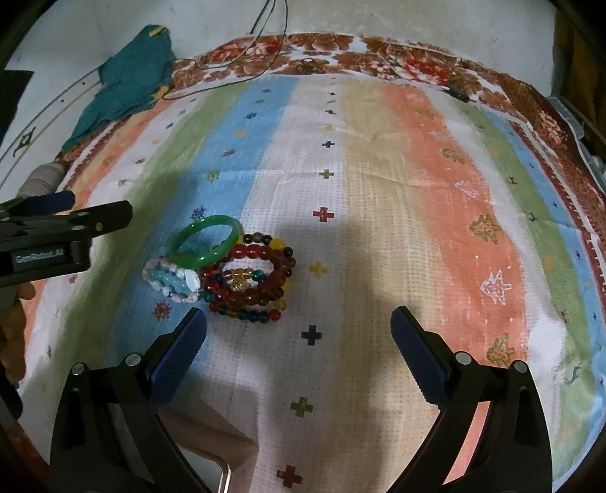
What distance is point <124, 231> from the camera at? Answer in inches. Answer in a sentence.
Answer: Relative to the camera, point <124, 231> sits at a depth of 9.5 inches.
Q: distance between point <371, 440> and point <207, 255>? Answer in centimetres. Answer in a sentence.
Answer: From point <371, 440> to point <207, 255> it is 20.0 centimetres.
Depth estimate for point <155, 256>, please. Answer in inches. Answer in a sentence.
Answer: Point <155, 256> appears at a camera distance of 8.7 inches.
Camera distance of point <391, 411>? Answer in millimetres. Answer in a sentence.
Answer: From the lens, point <391, 411> is about 131 millimetres away.
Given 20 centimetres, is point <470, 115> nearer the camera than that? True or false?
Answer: false
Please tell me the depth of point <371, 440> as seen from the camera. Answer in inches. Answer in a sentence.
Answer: The distance from the camera to point <371, 440> is 4.6 inches.
